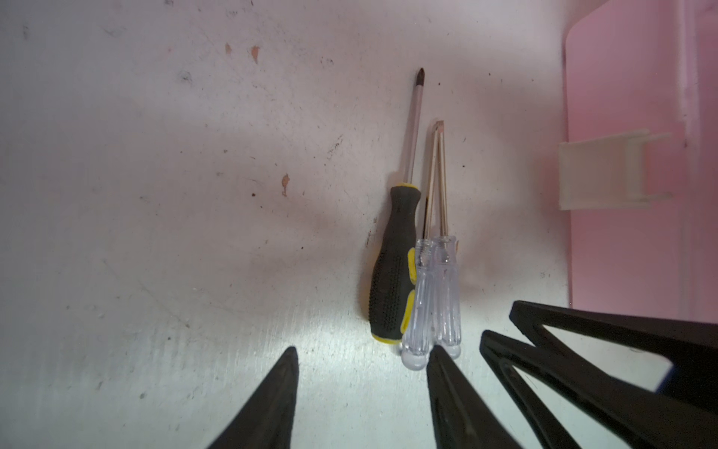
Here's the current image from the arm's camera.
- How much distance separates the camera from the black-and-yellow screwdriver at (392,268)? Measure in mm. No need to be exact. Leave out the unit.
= 136
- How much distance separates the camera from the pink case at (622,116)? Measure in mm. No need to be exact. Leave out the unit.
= 181
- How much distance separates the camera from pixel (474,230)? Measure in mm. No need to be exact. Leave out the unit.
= 184
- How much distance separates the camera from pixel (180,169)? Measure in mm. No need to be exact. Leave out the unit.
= 118
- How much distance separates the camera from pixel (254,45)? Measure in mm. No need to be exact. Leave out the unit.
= 129
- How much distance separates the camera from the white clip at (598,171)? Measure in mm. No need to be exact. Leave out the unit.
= 183
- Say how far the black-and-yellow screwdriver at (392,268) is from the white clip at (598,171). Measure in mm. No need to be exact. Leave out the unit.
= 173
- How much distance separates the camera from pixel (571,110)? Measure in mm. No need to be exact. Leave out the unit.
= 215
